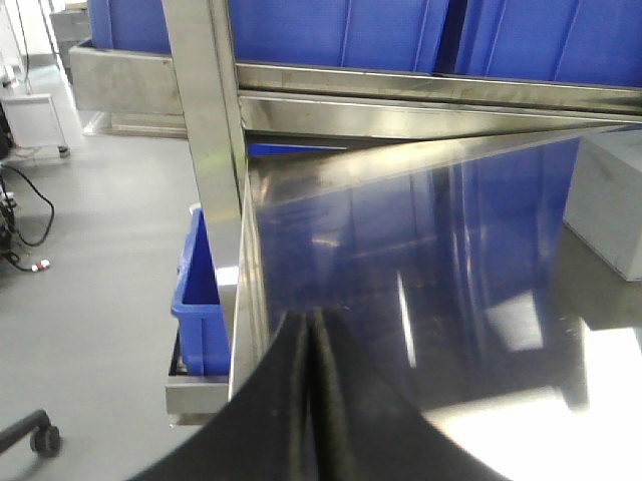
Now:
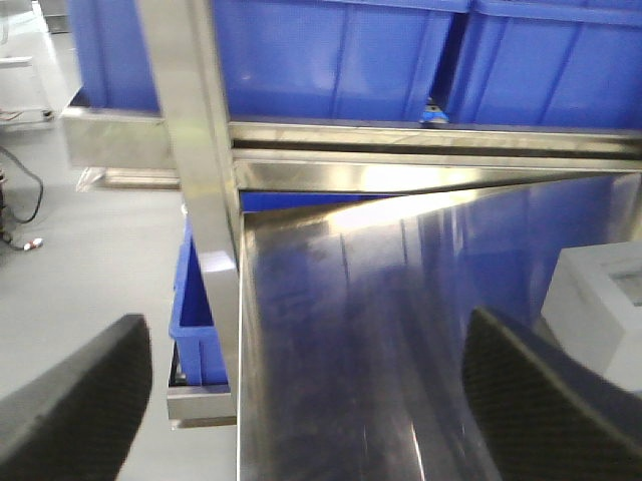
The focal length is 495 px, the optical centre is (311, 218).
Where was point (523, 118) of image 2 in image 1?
[532, 75]
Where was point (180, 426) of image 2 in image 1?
[179, 423]
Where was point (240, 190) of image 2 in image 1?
[245, 132]
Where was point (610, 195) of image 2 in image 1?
hidden
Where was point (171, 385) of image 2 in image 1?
[171, 374]
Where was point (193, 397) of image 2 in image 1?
[194, 386]
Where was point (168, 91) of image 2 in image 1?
[175, 19]
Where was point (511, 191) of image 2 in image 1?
[522, 139]
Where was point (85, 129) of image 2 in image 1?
[93, 66]
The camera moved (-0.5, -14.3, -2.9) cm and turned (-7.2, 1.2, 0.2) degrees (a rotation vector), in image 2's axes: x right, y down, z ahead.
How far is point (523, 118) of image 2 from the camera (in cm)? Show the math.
Match in image 1: (532, 75)
Lens distortion: small
With the camera's turn undone = (532, 75) rotated by (7.2, -1.2, -0.2) degrees = (529, 6)
Shift in y = 6 − 118 = -112 px
Pixels from centre = 6 − 218 = -212 px
Depth = (focal length × move down − pixels from centre × move ahead) / shift = (495 × (-14.3) − (-212) × (-2.9)) / (-112) = (-7078.5 − 614.8) / (-112) = -7693.3 / (-112) = 68.7 cm
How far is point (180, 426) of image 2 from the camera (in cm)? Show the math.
Match in image 1: (179, 423)
Lens distortion: small
With the camera's turn undone = (179, 423) rotated by (7.2, -1.2, -0.2) degrees = (174, 355)
Shift in y = 355 − 426 = -71 px
Pixels from centre = 355 − 218 = 137 px
Depth = (focal length × move down − pixels from centre × move ahead) / shift = (495 × (-14.3) − 137 × (-2.9)) / (-71) = (-7078.5 − (-397.3)) / (-71) = -6681.2 / (-71) = 94.1 cm
